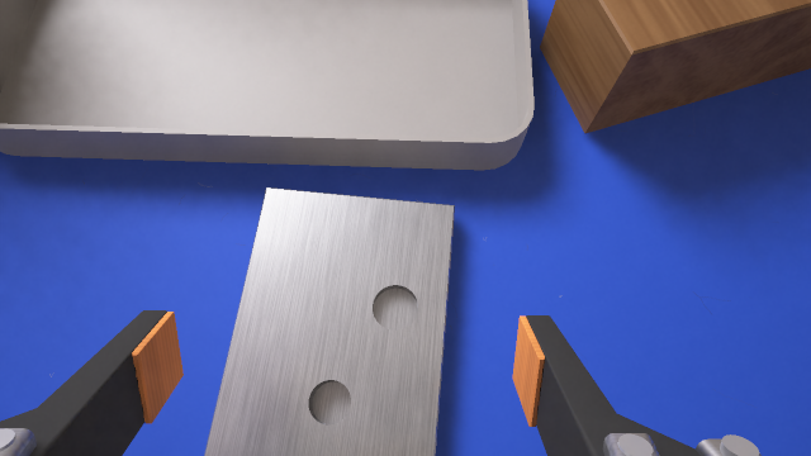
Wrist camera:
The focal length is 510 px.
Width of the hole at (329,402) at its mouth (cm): 1.3 centimeters
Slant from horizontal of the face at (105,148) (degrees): 90 degrees
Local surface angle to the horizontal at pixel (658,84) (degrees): 90 degrees
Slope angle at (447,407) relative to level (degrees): 0 degrees
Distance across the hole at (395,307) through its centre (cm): 1.5 centimeters
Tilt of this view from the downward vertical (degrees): 22 degrees
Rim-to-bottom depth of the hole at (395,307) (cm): 0.4 centimeters
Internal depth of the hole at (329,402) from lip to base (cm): 0.6 centimeters
